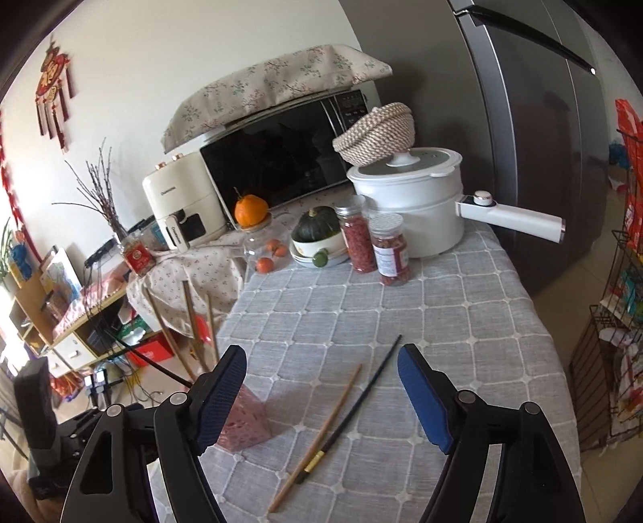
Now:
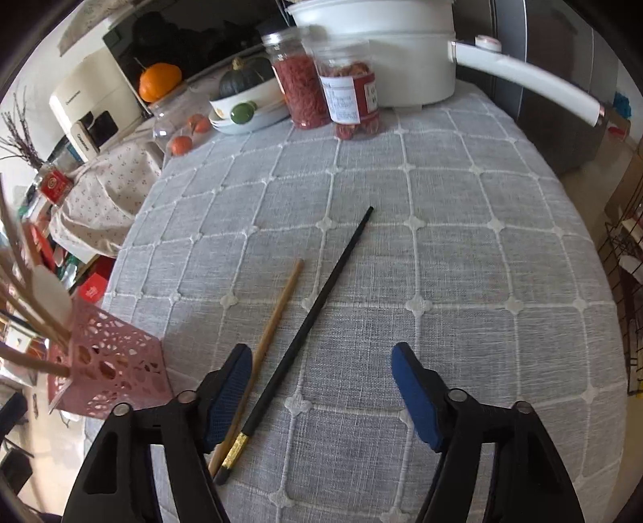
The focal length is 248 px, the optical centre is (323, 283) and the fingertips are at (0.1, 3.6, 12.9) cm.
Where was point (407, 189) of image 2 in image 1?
[422, 322]
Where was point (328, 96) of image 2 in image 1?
[377, 257]
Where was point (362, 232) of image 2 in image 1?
[394, 349]
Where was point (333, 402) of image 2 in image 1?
[374, 434]
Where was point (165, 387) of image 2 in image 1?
[266, 428]
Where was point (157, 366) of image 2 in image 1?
[261, 416]
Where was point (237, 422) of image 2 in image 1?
[317, 446]
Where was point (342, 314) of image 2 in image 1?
[381, 392]
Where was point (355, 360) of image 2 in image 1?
[387, 414]
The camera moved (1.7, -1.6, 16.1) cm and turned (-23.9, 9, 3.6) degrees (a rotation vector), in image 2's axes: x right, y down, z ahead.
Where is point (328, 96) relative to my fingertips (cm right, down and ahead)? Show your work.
Match in image 1: (377, 257)
Lens distortion: too large to triangulate
Estimated depth ≈ 20.6 cm
Right of the camera ≈ 0.5 cm
Down from the camera ≈ -19.6 cm
Offset = (right, down, depth) − fingertips = (0.5, -19.6, 20.6) − (0.1, 3.6, 12.9) = (0.4, -23.2, 7.7) cm
Between the fingers? no
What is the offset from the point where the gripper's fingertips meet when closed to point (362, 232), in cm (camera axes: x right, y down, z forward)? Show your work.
Match in image 1: (394, 349)
Lens distortion: small
Without the rotation = (394, 349) rotated by (23.9, -9, -3.6) degrees = (353, 240)
Parallax in x = 353 − 362 = -9 px, too small to triangulate
Estimated depth ≈ 18.9 cm
Right of the camera = (x − centre x) × depth ÷ focal length = (362 − 323) × 18.9 ÷ 248 = 3.0 cm
Down from the camera = (y − centre y) × depth ÷ focal length = (232 − 283) × 18.9 ÷ 248 = -3.9 cm
Offset = (right, down, depth) − fingertips = (3.0, -3.9, 18.9) − (0.1, 3.6, 12.9) = (2.9, -7.5, 6.0) cm
Between the fingers? no
